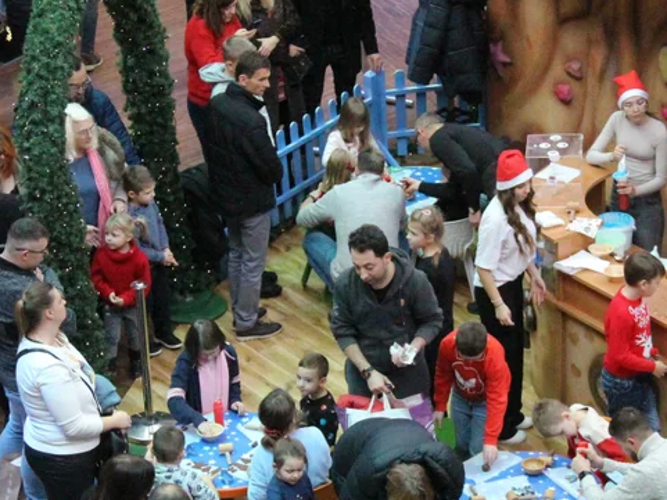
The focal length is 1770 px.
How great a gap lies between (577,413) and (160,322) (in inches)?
121

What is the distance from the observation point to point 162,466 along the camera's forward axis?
806cm

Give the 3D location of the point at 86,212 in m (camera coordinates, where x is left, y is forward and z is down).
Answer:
(1.38, 9.94, -0.21)

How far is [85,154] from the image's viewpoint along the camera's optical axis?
9870mm

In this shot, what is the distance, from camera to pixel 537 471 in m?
8.52

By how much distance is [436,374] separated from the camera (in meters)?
8.91

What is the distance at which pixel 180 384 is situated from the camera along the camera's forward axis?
9.02 m

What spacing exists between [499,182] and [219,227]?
2.72m

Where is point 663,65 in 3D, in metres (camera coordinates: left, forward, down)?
(-1.96, 10.52, -1.10)

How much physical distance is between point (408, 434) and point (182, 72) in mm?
7350

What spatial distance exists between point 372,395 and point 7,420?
2.28 metres

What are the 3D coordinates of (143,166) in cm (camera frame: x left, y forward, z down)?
(106, 996, -47)

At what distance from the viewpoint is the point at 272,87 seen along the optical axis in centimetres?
1191

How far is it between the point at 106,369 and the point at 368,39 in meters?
3.62

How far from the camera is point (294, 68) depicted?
38.8 feet

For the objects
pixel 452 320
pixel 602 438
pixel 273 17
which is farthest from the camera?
pixel 273 17

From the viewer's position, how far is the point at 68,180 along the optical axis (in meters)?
9.33

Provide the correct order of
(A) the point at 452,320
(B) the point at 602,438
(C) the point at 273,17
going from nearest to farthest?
(B) the point at 602,438 → (A) the point at 452,320 → (C) the point at 273,17

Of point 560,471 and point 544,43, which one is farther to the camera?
point 544,43

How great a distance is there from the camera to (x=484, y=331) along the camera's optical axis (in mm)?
8549

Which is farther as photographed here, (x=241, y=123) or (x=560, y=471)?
(x=241, y=123)

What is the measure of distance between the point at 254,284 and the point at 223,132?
39.2 inches
